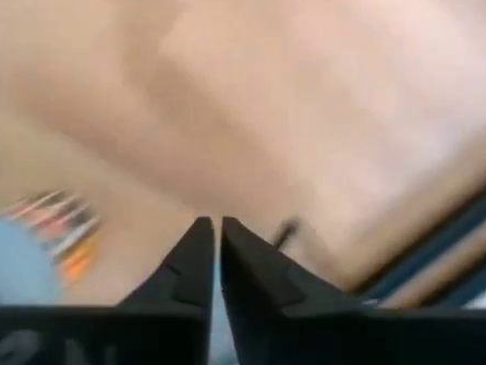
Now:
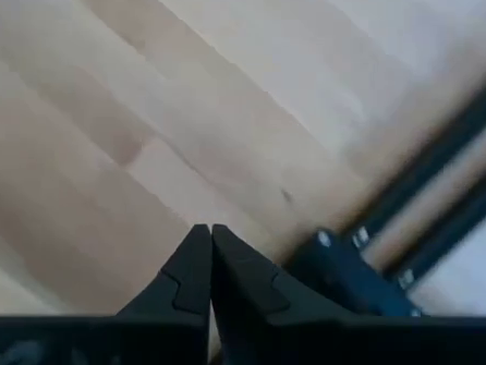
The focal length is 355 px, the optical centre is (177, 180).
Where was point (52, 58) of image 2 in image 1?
[93, 123]
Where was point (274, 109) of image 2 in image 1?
[299, 183]
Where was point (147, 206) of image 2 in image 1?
hidden
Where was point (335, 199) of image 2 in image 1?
[349, 266]
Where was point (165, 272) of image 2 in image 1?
on the gripper
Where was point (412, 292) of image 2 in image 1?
hidden
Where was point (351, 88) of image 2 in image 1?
[374, 169]
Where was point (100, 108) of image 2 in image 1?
[137, 172]
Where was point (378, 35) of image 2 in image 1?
[404, 121]
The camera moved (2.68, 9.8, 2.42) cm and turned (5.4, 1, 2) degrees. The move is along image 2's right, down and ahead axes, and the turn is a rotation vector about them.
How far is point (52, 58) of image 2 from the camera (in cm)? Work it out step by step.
In image 1: (93, 123)
Lens distortion: small
Corrected for the turn = (93, 123) rotated by (-5.4, -1, -2) degrees = (86, 160)
Disparity in y = 160 − 58 = 102 px
Pixels from centre = 160 − 180 = -20 px
Depth = (focal length × move down − pixels from centre × move ahead) ÷ disparity = (355 × 9.8 − (-20) × 2.42) ÷ 102 = (3479 − (-48.4)) ÷ 102 = 3527.4 ÷ 102 = 34.6 cm
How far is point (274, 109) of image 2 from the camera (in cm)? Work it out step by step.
In image 1: (299, 183)
Lens distortion: small
Corrected for the turn = (299, 183) rotated by (-5.4, -1, -2) degrees = (293, 212)
Disparity in y = 212 − 109 = 103 px
Pixels from centre = 212 − 180 = 32 px
Depth = (focal length × move down − pixels from centre × move ahead) ÷ disparity = (355 × 9.8 − 32 × 2.42) ÷ 103 = (3479 − 77.44) ÷ 103 = 3401.56 ÷ 103 = 33.0 cm
